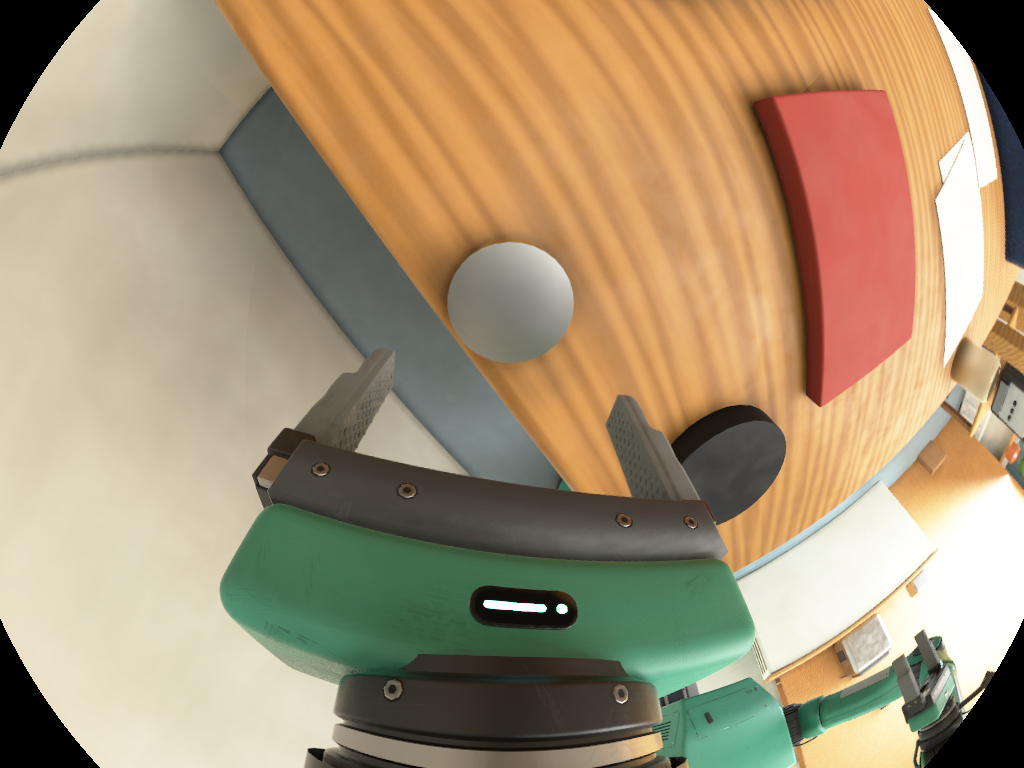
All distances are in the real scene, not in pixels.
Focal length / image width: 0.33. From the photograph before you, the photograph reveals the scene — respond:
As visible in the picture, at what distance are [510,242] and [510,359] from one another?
6.7 centimetres

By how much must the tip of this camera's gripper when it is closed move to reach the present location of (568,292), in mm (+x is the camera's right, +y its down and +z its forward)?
(34, -53, 14)

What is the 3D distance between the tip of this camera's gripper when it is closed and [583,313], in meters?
0.082

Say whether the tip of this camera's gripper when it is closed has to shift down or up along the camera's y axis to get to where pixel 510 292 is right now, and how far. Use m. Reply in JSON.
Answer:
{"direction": "up", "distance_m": 0.052}

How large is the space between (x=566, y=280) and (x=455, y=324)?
0.066 m

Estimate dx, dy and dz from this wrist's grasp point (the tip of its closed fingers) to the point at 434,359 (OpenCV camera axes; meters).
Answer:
(-0.238, -0.079, 0.871)

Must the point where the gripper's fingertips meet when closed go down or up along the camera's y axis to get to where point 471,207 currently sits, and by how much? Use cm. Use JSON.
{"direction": "up", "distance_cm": 10.6}

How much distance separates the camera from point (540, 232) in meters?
0.186

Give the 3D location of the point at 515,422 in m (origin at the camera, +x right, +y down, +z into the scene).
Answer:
(0.012, 0.131, 1.149)

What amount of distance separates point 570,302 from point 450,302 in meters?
0.066

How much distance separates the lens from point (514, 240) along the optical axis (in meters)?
0.178

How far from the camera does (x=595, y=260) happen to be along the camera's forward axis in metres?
0.194

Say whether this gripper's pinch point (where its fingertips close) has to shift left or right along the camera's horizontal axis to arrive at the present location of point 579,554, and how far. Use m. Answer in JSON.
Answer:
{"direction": "right", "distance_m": 0.017}

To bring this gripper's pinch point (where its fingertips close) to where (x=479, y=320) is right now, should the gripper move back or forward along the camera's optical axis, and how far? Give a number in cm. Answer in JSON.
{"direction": "forward", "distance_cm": 2.2}

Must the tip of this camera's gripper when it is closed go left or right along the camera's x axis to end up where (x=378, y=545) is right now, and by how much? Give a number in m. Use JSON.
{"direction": "left", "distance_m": 0.021}

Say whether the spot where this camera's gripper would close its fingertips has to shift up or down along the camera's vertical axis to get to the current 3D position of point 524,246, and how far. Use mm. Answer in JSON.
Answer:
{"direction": "up", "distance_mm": 74}

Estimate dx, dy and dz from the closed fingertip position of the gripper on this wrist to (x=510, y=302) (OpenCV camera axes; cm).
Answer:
(0.2, -4.7, 1.7)

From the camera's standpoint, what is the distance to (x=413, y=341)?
1.006 m

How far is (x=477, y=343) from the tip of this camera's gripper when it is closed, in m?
0.042

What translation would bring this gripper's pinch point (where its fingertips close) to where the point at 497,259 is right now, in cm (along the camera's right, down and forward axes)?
(-0.5, -6.8, 0.6)
